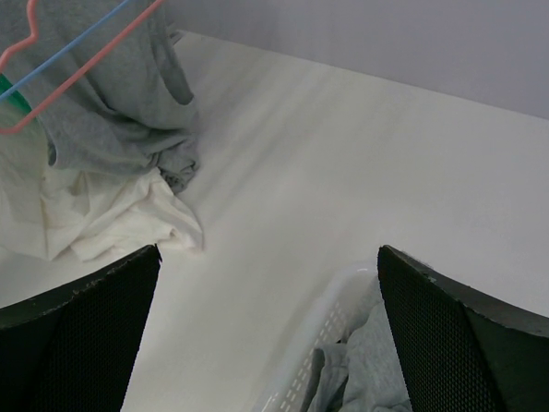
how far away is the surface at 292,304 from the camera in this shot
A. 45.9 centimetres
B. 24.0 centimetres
A
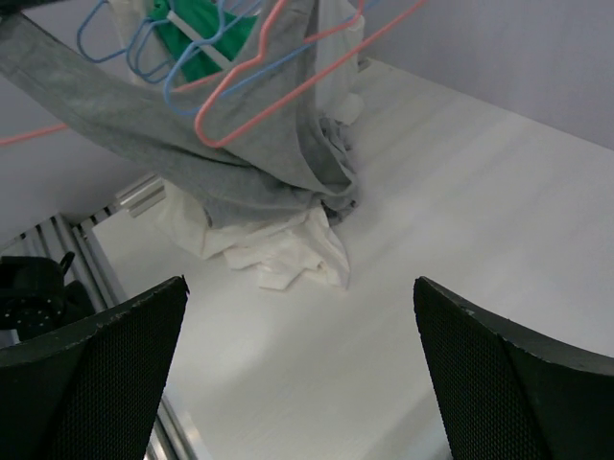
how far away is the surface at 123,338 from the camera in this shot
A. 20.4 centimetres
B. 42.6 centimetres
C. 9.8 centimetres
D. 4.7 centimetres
C
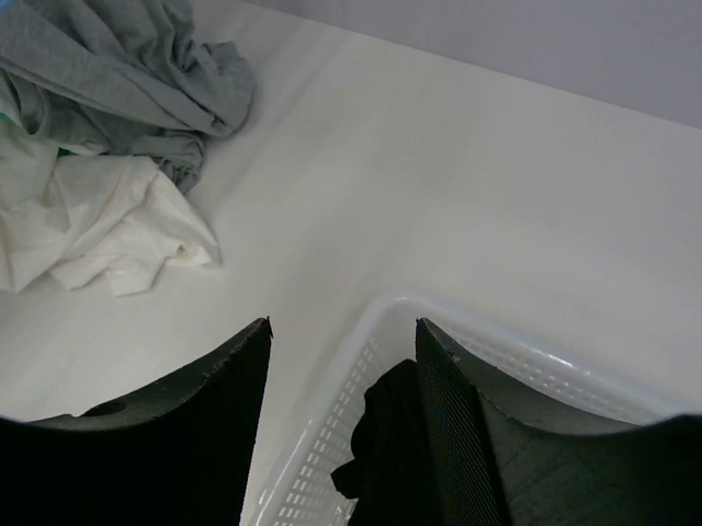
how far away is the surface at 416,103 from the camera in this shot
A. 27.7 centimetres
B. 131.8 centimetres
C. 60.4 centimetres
C
